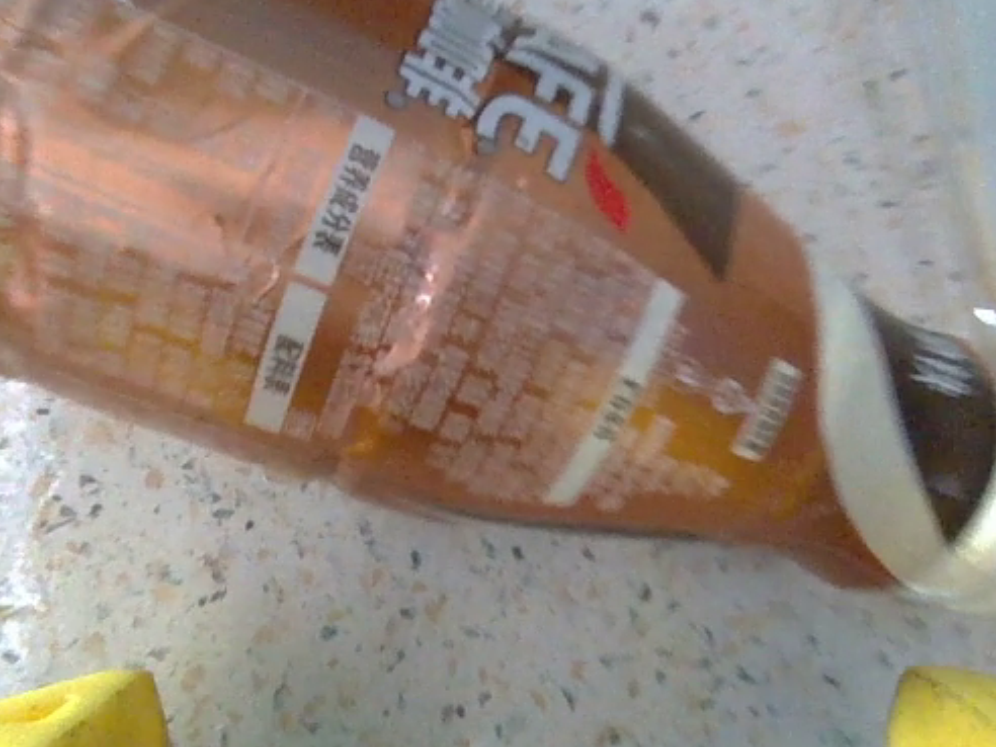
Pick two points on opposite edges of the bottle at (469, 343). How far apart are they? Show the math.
Actual span ≈ 4.9 cm
Edges: (413, 507), (572, 46)
Span in pixels = sqrt((572 - 413)^2 + (507 - 46)^2) = 488 px
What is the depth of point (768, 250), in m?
0.083
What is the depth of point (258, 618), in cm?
11.9
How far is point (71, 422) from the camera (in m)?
0.117
